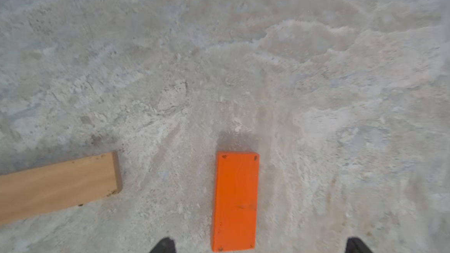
how far between the natural wood bar seen at (x=37, y=192) and the small orange block seen at (x=236, y=200)
Use inches. 4.4 in.
How wide does the hand have to open to take the small orange block? Use inches. 1.1 in.
